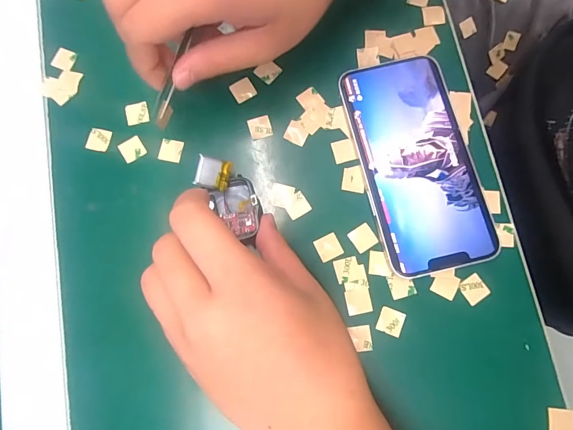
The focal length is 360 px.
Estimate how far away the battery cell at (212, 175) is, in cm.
22.7
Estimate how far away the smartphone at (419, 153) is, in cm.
24.0
